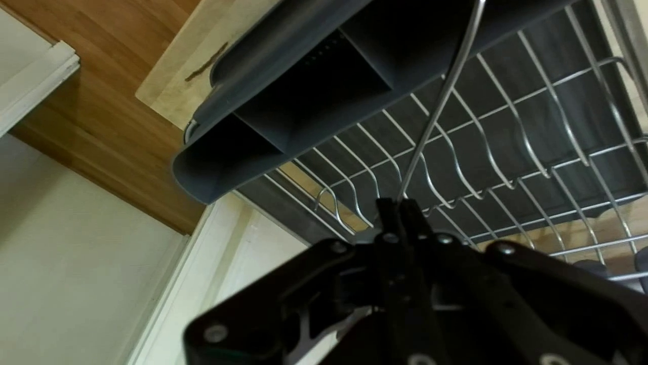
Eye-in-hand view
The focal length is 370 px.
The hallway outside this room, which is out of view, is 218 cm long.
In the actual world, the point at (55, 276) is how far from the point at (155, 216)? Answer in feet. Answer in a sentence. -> I'd say 2.3 feet.
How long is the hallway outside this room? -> The hallway is 218 cm long.
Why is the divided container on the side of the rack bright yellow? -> The divided container isn't bright yellow; it is dark grey or black.
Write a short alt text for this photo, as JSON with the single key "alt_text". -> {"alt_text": "Wrist-camera view of a black gripper at a metal wire rack with a dark divided container, above a wood-look floor"}
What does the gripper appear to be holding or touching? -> A thin, shiny metal piece
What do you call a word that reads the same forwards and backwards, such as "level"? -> A palindrome
